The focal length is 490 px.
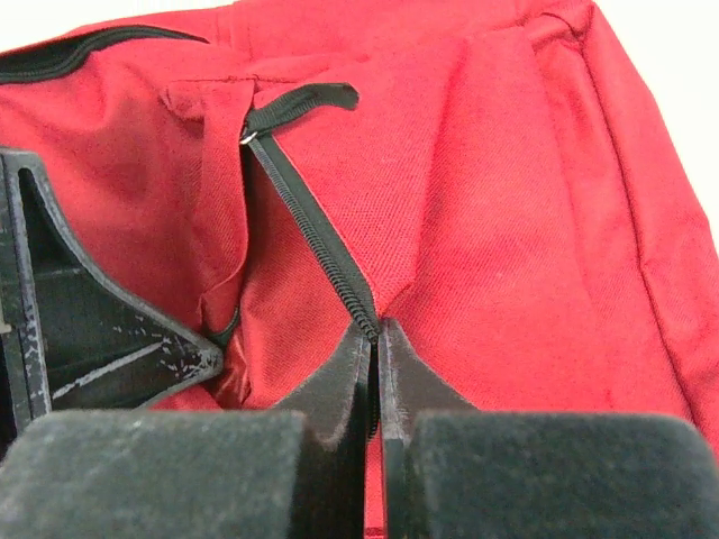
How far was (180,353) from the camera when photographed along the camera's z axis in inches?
8.14

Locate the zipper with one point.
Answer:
(316, 241)

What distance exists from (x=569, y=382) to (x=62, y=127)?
265 mm

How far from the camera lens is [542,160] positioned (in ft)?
0.75

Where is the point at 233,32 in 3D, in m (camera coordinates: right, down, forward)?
(-0.069, -0.131, 0.272)

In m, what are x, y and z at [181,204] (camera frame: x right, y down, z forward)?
(-0.094, -0.034, 0.261)

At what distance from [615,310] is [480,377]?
0.08 meters

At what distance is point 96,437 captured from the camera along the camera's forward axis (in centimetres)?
3.4

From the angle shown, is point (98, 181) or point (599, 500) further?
point (98, 181)

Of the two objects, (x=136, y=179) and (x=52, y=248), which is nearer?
(x=52, y=248)

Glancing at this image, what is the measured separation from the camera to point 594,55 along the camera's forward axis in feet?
0.90

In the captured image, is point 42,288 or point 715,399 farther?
point 715,399

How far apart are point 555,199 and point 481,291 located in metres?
0.06

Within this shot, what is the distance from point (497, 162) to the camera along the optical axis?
0.22 meters

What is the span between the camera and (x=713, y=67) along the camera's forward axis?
0.34 m

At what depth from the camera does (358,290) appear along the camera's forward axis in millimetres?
134

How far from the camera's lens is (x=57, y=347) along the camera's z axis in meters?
0.17

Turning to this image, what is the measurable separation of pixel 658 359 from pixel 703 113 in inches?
8.27
